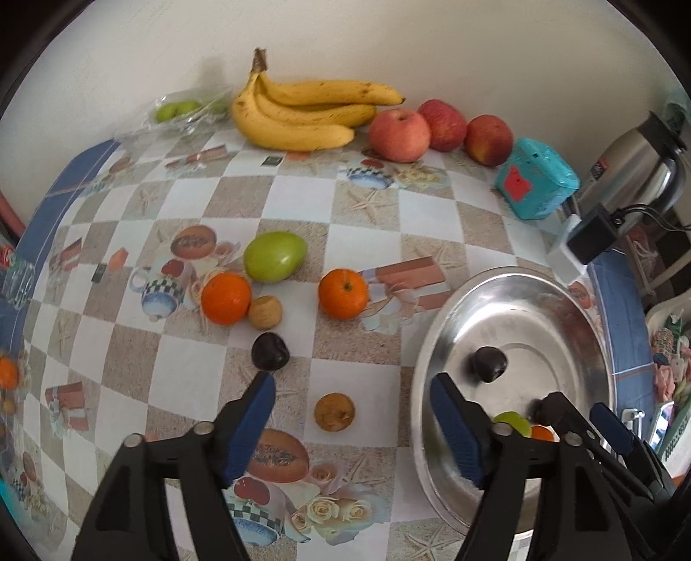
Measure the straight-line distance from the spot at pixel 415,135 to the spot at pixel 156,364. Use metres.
0.339 m.
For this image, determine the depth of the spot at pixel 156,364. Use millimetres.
173 mm.
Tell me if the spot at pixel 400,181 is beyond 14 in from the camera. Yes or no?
No.
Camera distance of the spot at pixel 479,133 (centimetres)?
27.7 cm.
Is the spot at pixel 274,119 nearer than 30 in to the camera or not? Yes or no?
Yes.
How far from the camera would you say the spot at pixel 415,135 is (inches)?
9.6 in.
